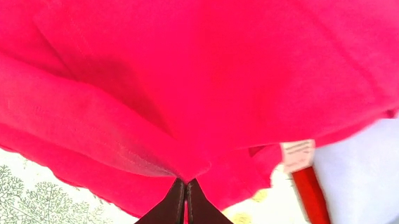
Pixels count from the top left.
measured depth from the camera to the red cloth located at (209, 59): 214 mm
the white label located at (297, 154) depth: 203 mm
